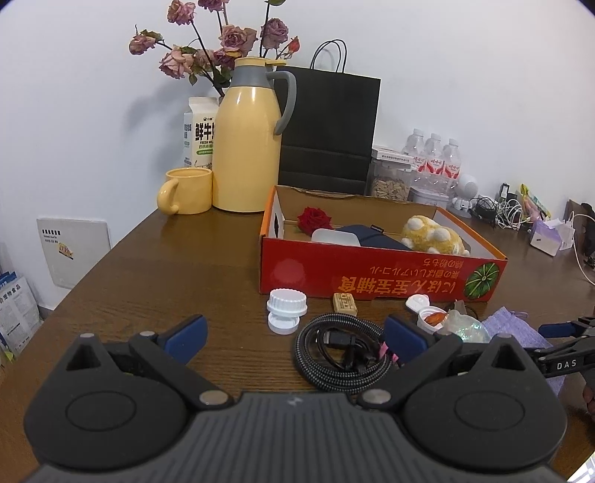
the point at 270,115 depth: 19.0 in
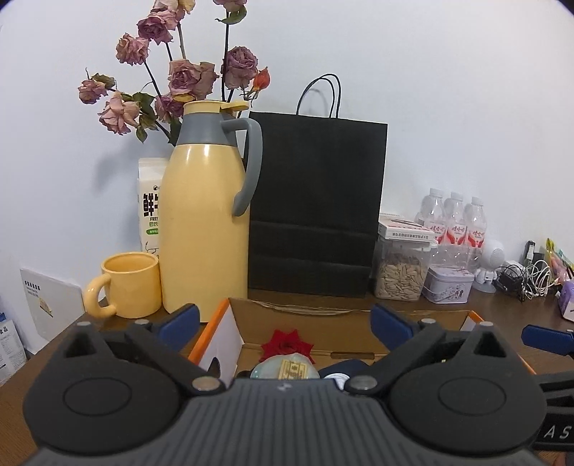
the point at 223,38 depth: 19.4 in
